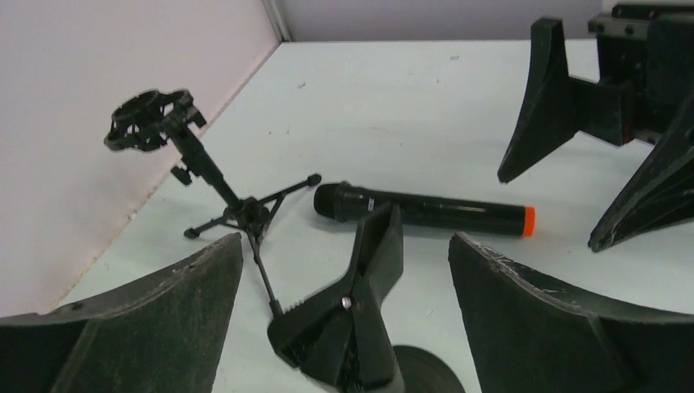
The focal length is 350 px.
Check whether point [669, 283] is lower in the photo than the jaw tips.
Yes.
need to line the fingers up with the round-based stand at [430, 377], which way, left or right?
The round-based stand at [430, 377]? right.
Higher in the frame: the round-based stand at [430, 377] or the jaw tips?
In the frame, the jaw tips appear higher than the round-based stand at [430, 377].
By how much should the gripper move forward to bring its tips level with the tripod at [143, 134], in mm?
Around 172 millimeters to go.
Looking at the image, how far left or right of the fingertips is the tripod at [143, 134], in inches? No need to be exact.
From here, 7 inches left.
